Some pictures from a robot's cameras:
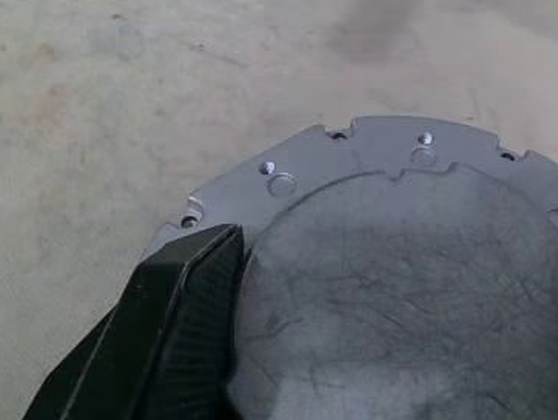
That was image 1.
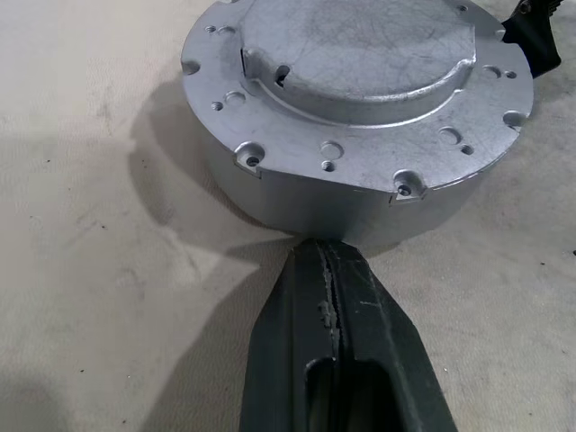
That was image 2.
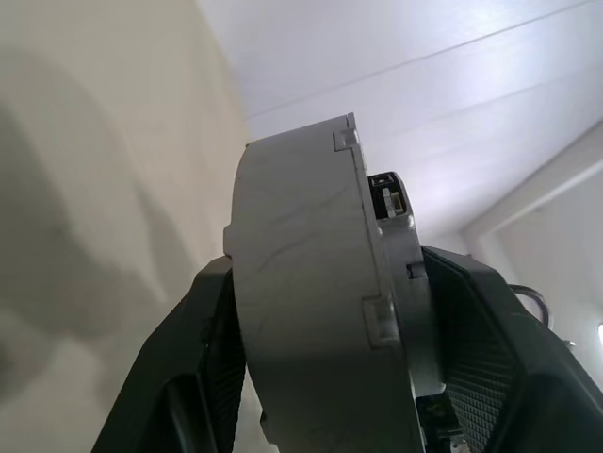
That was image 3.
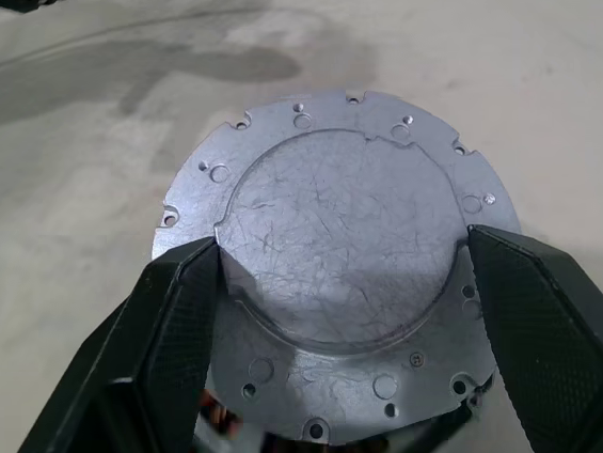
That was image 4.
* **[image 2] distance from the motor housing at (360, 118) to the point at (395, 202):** 2 cm.
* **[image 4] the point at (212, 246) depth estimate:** 9 cm.
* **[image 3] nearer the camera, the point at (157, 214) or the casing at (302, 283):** The casing at (302, 283).
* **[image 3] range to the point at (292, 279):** 7 cm.
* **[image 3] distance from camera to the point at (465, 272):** 7 cm.
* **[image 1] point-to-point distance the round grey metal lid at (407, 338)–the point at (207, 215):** 4 cm.
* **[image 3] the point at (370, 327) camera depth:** 7 cm.
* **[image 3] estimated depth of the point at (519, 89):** 85 cm.
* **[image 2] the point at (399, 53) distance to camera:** 8 cm.
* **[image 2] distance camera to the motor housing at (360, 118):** 8 cm.
